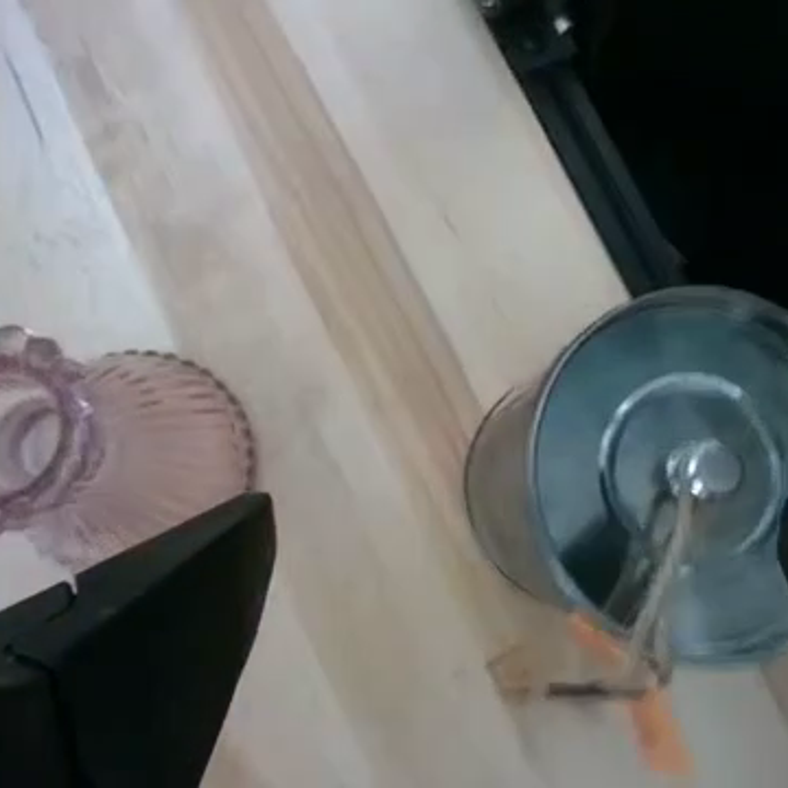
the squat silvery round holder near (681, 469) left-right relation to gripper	Right
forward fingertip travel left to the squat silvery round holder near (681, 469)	2.9 centimetres
